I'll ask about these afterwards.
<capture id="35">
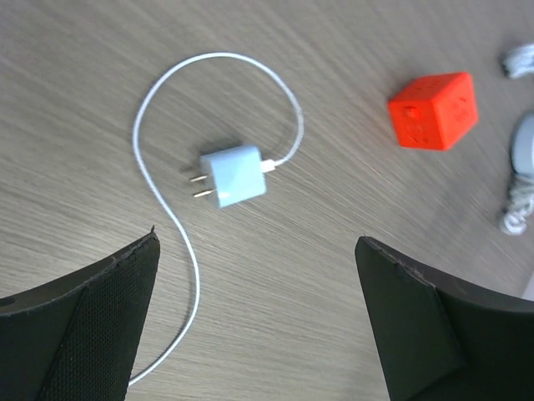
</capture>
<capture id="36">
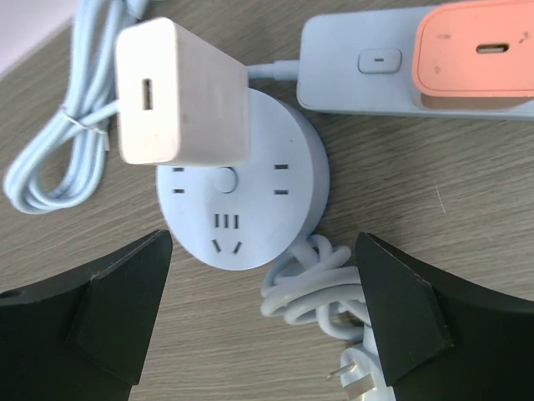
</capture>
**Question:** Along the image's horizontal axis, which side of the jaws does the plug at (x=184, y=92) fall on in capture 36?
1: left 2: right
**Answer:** 1

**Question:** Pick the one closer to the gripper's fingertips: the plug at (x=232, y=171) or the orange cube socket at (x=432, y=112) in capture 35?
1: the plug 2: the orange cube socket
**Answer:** 1

